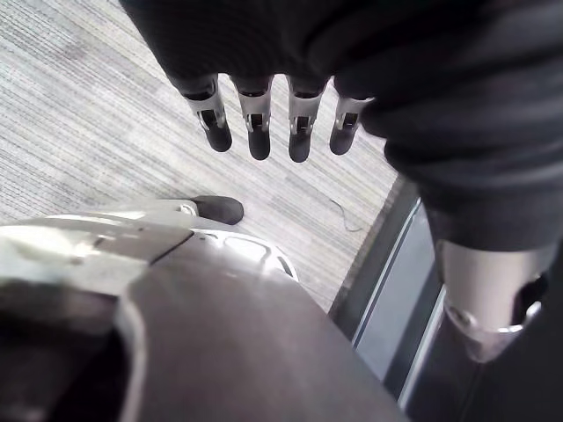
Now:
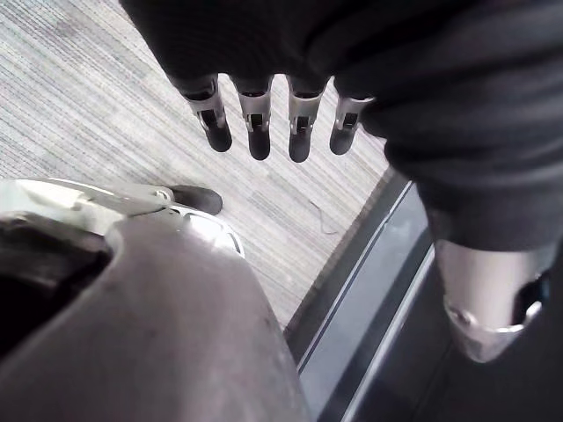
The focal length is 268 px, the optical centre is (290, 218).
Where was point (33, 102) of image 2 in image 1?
[50, 127]
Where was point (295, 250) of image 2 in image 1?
[320, 251]
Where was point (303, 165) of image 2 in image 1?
[321, 164]
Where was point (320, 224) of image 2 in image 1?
[343, 222]
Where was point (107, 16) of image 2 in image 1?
[114, 34]
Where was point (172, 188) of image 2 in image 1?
[194, 200]
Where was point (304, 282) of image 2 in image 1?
[333, 283]
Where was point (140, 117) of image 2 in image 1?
[155, 132]
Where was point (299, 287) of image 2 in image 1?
[328, 288]
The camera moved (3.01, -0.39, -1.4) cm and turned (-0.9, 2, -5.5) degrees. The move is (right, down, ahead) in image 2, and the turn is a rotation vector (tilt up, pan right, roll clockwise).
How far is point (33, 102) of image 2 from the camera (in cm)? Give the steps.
Match in image 1: (50, 127)
Lens distortion: small
Corrected for the turn = (50, 127) rotated by (0.9, -2, 5.5) degrees = (42, 95)
Parallax in x = 42 - 33 = 9 px, too small to triangulate
Estimated depth ≈ 45.9 cm
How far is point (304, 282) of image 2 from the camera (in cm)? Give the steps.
Match in image 1: (333, 283)
Lens distortion: small
Corrected for the turn = (333, 283) rotated by (0.9, -2, 5.5) degrees = (317, 282)
Parallax in x = 317 - 304 = 13 px
Pixels from centre = 317 - 290 = 27 px
Depth = (focal length × move right - pixels from centre × move ahead) / parallax = (268 × 3.01 - 27 × (-1.4)) / 13 = (806.68 - (-37.8)) / 13 = 844.48 / 13 = 65.0 cm
